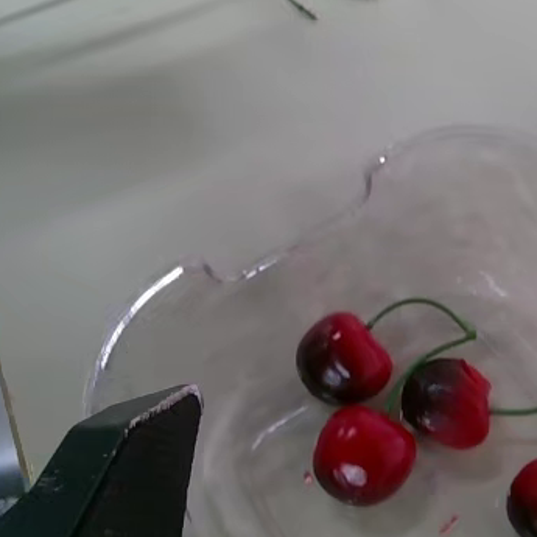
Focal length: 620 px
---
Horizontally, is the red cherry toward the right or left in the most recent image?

right

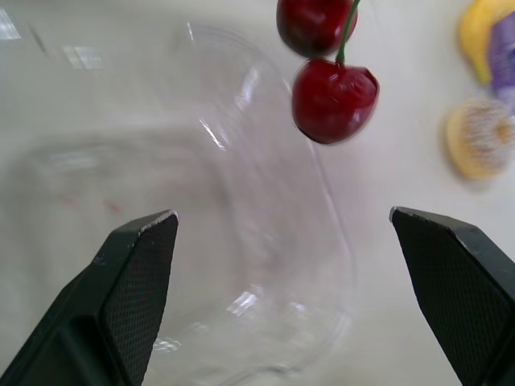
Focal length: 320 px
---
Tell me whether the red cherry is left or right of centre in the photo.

right

